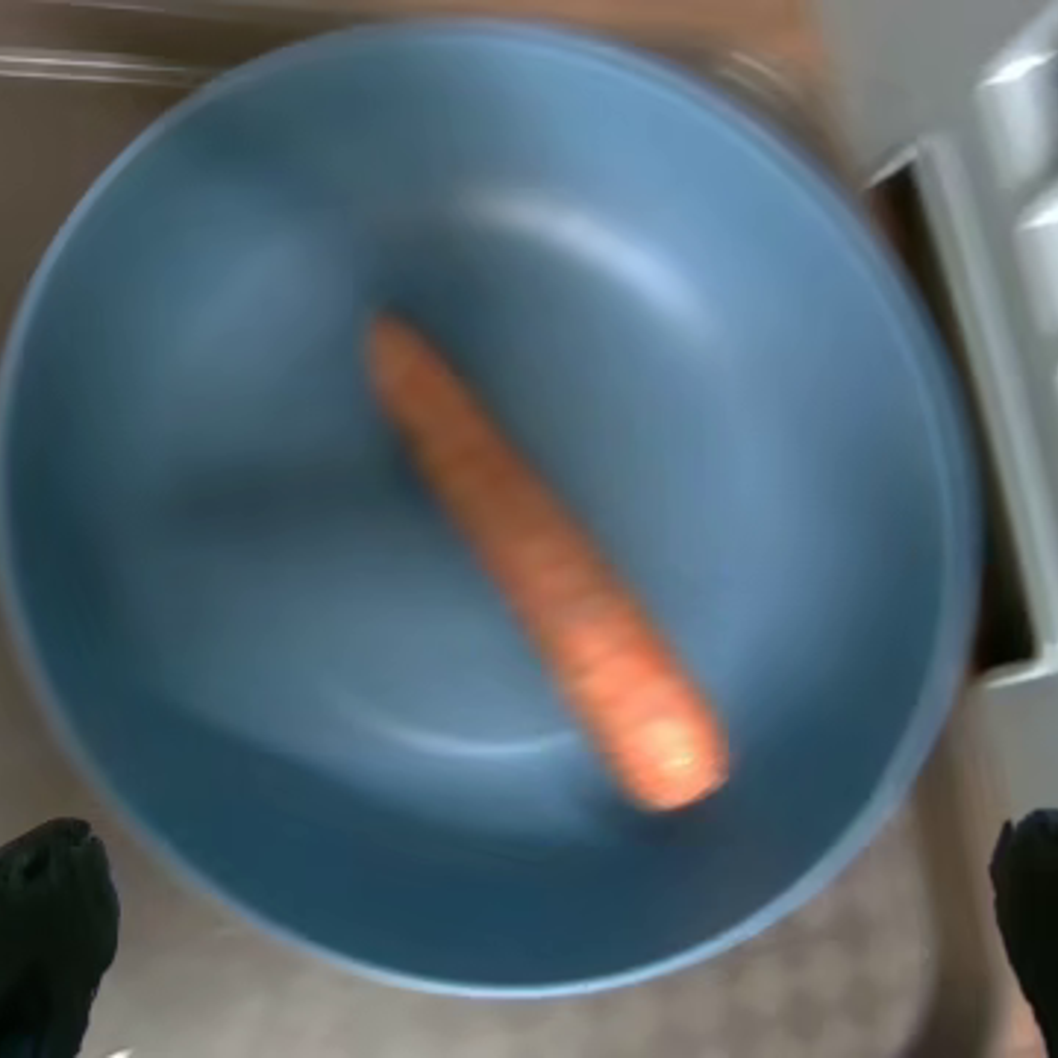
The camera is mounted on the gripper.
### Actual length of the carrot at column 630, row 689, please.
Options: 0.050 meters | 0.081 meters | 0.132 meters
0.132 meters

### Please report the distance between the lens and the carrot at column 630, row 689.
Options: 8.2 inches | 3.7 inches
8.2 inches

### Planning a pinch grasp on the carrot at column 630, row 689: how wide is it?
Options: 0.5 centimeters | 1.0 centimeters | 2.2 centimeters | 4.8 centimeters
2.2 centimeters

